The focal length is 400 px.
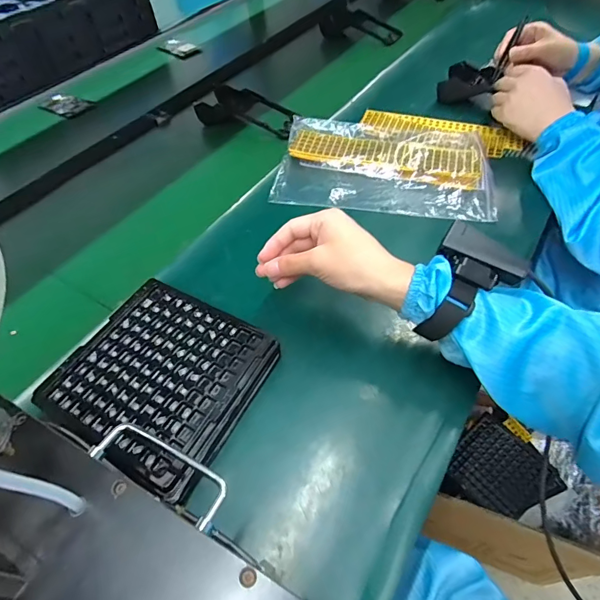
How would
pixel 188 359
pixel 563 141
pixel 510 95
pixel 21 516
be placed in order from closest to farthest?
pixel 21 516 → pixel 188 359 → pixel 563 141 → pixel 510 95

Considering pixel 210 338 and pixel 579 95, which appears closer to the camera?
pixel 210 338

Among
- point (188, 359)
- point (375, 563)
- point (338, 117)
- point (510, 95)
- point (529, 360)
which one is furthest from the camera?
point (338, 117)

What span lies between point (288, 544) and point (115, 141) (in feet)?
2.330

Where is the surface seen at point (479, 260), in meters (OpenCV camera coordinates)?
(0.144, -0.032, 0.330)

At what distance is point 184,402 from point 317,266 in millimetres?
166

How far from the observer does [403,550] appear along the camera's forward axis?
29.2cm

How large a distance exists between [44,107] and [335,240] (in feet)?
2.657

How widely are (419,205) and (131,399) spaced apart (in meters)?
0.425

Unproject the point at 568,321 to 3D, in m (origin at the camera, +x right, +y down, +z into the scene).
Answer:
(0.201, 0.016, 0.311)

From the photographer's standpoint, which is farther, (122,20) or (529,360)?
(122,20)

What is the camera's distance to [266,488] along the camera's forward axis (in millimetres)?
329

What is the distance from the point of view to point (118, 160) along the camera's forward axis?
29.05 inches

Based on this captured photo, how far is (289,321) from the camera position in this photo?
436mm

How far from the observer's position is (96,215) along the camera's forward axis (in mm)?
744

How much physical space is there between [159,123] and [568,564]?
3.515 feet

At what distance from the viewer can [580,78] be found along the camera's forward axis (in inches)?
27.01

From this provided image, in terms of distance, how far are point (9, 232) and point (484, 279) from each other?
0.710 m

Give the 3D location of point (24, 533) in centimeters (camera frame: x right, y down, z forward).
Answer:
(-14.6, 12.4, 20.3)

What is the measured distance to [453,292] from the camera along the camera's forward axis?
0.332 metres

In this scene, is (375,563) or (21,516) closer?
(21,516)

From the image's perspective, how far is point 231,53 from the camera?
4.582 feet

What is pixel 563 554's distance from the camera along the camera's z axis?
0.699 meters
